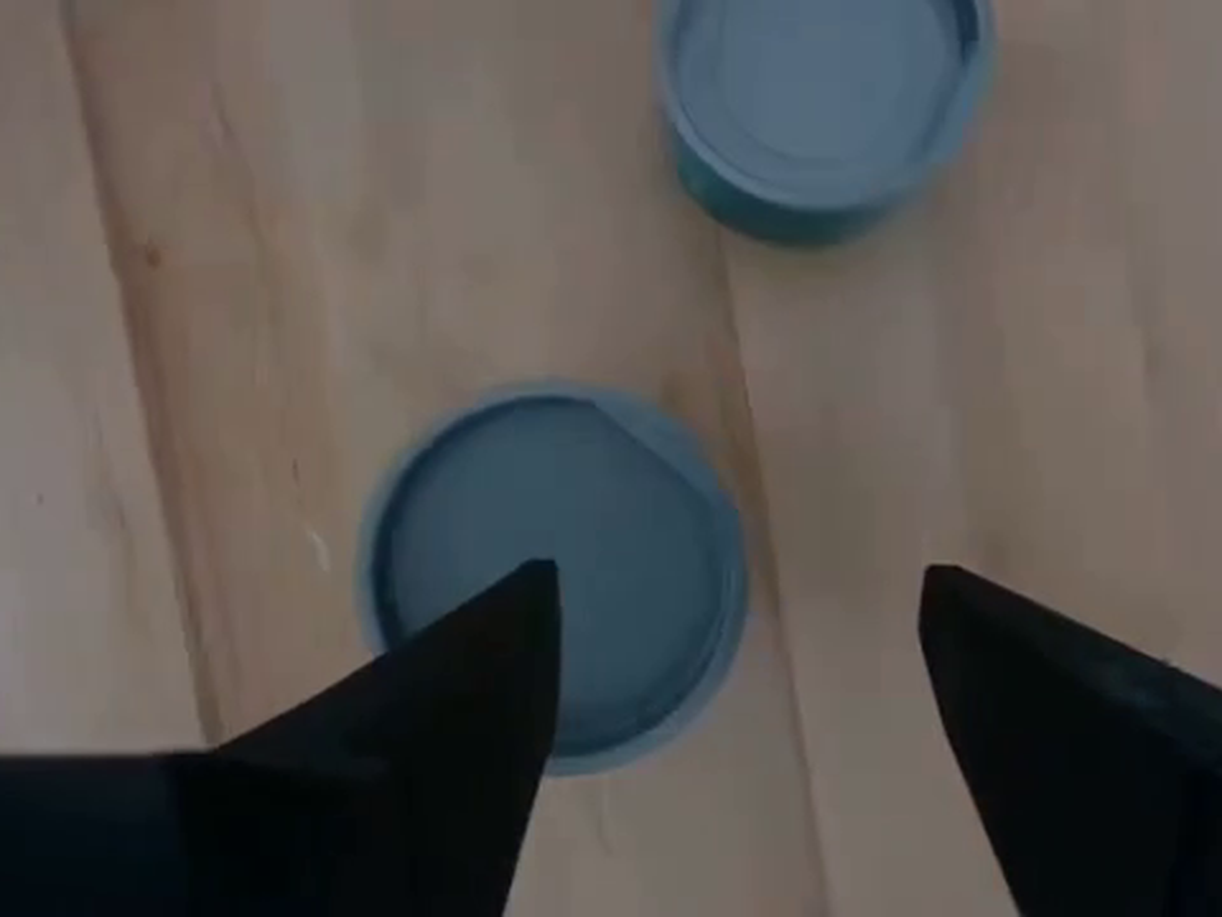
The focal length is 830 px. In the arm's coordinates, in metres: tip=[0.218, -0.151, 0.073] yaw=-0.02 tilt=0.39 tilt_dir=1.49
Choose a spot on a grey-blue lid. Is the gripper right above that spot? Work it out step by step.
Grey-blue lid: at (640, 566)
Spot straight below the gripper: (740, 588)
Gap right in the image ≈ -0.016 m
Gap up in the image ≈ 0.004 m
Image right, in the arm's axes = (cos(yaw), sin(yaw)) = (cos(-0.02), sin(-0.02)) = (1.000, -0.020)
Image up, in the arm's axes = (-sin(yaw), cos(yaw)) = (0.020, 1.000)
Move = gap right × image right + gap up × image up = -0.016 × (1.000, -0.020) + 0.004 × (0.020, 1.000) = (-0.016, 0.004) m
New position = tip + move = (0.218, -0.151) + (-0.016, 0.004) = (0.202, -0.147) m
Length of the move = √((-0.016)² + 0.004²) = 0.016 m
Lined up (within 0.02 m)? 0.016 < 0.02, so yes
